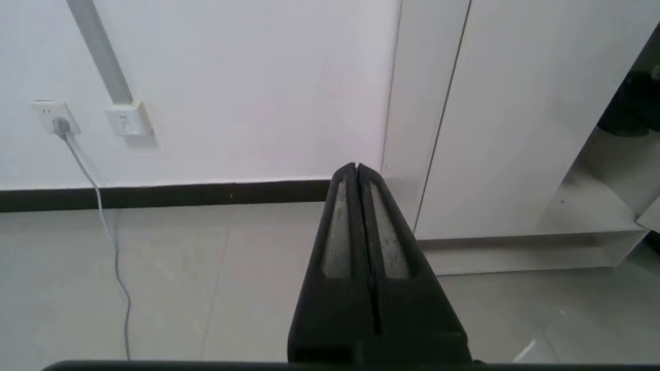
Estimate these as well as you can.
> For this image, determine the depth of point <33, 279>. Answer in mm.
About 790 mm
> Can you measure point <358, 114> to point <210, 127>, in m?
About 0.364 m
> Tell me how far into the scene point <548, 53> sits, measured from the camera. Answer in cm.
About 47.0 cm
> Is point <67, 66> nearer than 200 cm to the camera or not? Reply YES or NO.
YES
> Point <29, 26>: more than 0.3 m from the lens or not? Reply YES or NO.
YES
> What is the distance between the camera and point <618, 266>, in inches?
About 34.4 in
